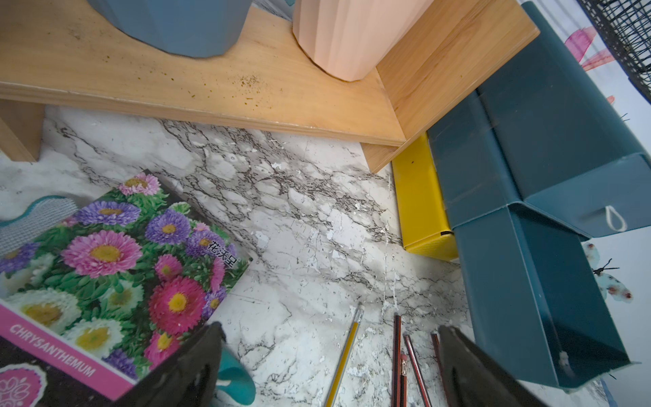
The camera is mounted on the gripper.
Input: From the fingertips, how far forward (along the gripper axis) is the chrysanthemum seed packet at (106, 267) (inches)?
Output: About 2.2 in.
Input: does the tool need to go right to center on the teal glove at (236, 380)
Return a boolean.
Output: false
Input: Relative to my fingertips, how far to the side is the chrysanthemum seed packet at (106, 267) (inches)?
Output: I'd say 5.8 in left.
